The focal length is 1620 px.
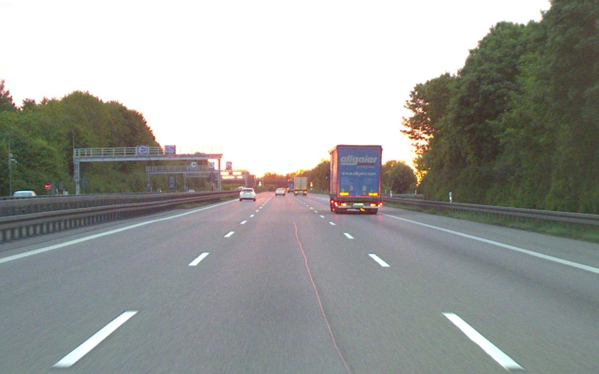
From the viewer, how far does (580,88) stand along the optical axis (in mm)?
66985

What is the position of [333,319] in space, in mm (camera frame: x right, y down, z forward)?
(383, 1518, 18610)

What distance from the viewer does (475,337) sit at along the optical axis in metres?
16.7

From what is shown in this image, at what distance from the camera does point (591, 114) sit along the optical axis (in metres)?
66.2

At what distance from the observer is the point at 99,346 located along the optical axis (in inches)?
605

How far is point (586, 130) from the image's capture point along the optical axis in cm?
7298

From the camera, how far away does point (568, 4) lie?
63507 millimetres

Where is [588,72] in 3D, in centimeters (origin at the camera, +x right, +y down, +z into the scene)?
(1139, -451, 6386)

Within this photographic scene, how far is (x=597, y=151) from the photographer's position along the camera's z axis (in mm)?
72254

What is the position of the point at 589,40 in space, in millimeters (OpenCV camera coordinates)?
(11189, -5616, 62471)

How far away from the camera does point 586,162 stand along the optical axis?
75.7 m

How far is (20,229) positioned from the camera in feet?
141

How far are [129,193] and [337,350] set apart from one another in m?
54.6
